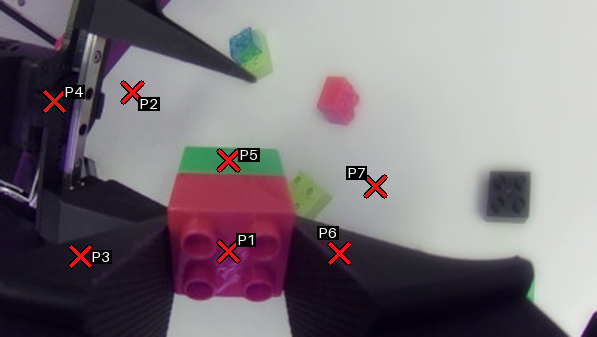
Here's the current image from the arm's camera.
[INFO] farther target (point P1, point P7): point P7
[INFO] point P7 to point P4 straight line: 23.2cm
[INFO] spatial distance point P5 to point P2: 52.5cm
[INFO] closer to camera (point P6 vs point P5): point P6
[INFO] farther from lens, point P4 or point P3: point P4
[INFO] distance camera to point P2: 54.6cm
